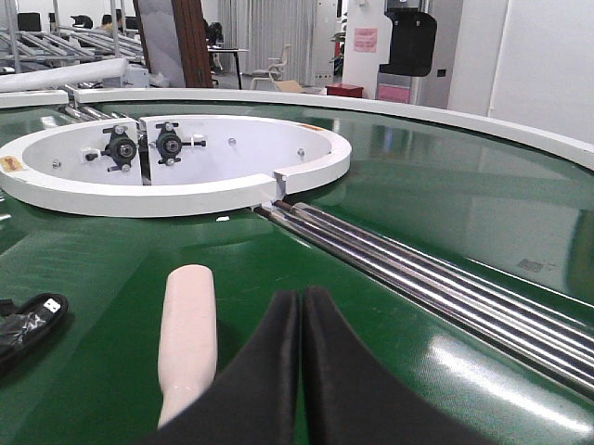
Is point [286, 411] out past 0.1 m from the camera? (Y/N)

N.

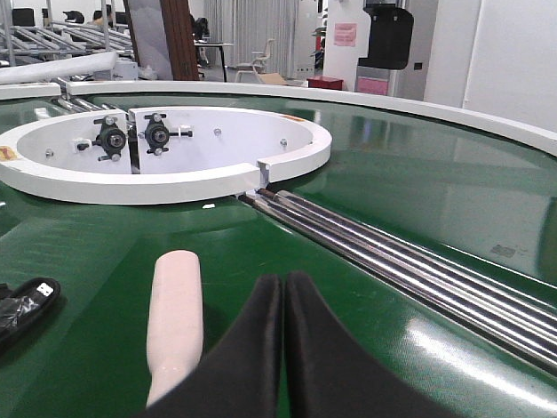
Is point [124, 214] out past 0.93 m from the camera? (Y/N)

N.

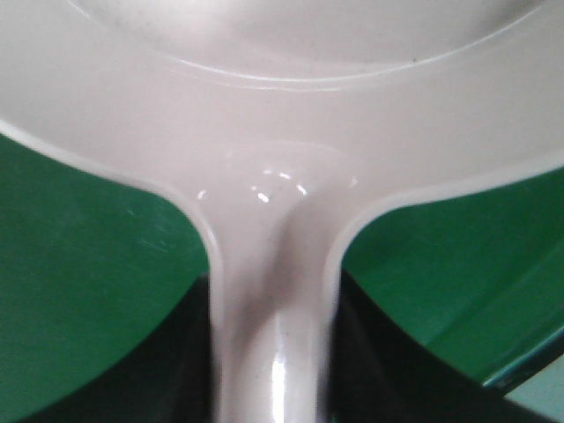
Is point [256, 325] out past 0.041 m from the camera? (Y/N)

Y.

